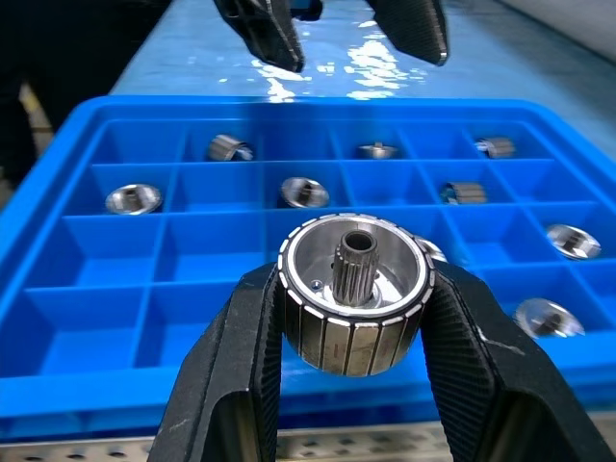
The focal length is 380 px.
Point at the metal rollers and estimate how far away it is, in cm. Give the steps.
Position in the image: (353, 289)
Endpoints: (348, 213), (369, 374)
Apparent span = sqrt((369 - 348)**2 + (374 - 213)**2) = 162 px
Physical span ~ 3.8 cm
Depth = focal length * physical span / apparent span = 380 * 3.8 / 162 = 8.9 cm
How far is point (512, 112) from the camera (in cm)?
29.2
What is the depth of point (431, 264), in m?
0.085
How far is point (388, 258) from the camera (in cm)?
9.4
